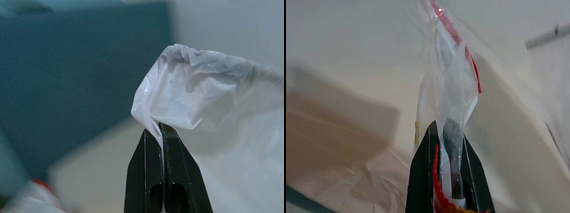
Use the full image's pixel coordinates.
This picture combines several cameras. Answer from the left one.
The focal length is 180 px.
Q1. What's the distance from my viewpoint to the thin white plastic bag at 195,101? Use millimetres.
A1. Approximately 109 mm.

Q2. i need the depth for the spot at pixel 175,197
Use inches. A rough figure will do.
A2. Close to 3 in.

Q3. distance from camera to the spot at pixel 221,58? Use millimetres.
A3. 103 mm, roughly.

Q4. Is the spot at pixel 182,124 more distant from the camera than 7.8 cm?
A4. Yep

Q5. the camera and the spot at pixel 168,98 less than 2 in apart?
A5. Nope

